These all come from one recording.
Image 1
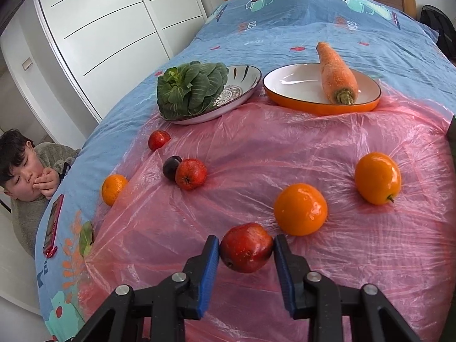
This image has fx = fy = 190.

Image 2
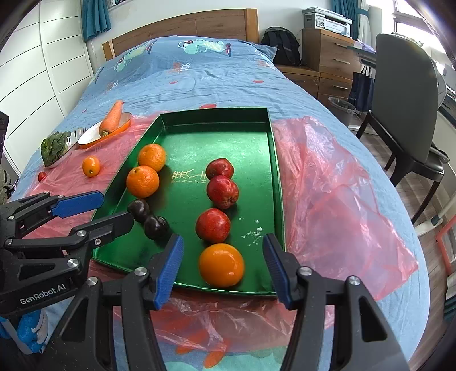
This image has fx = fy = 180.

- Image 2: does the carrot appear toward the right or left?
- left
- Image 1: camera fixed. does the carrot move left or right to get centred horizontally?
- left
